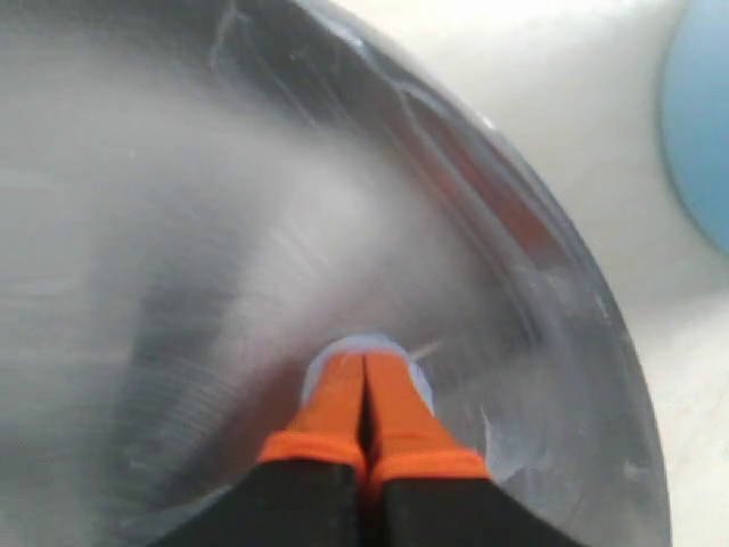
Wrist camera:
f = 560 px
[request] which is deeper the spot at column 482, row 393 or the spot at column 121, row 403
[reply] spot at column 482, row 393
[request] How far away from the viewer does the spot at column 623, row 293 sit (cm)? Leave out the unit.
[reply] 14.2
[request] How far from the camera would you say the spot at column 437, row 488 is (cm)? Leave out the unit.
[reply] 7.1
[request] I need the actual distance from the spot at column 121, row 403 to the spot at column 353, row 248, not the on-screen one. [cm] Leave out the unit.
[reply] 5.5
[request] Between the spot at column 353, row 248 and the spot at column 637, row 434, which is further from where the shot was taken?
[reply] spot at column 637, row 434
